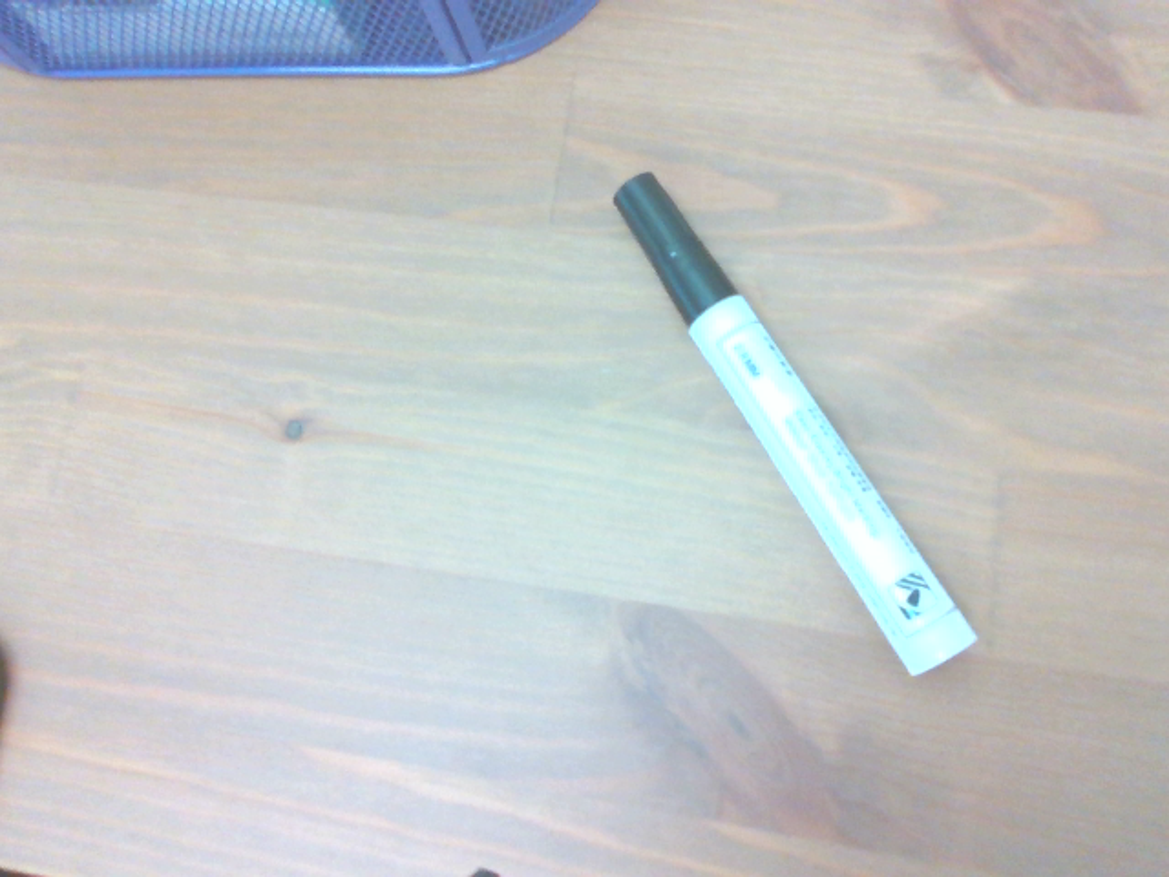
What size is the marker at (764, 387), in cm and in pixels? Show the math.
Actual size ≈ 13.6 cm
Edge pixels: (629, 183), (946, 659)
Size in pixels = √((946 − 629)² + (659 − 183)²) = 572 px
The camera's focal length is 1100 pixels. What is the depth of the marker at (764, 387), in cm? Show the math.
Distance from the camera = focal length × actual size / size in pixels = 1100 × 13.6 / 572 = 26.2 cm
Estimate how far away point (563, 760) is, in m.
0.26
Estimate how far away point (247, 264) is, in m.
0.30
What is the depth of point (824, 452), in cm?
25.3
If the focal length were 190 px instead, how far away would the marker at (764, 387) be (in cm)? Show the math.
Distance from the camera = focal length × actual size / size in pixels = 190 × 13.6 / 572 = 4.5 cm
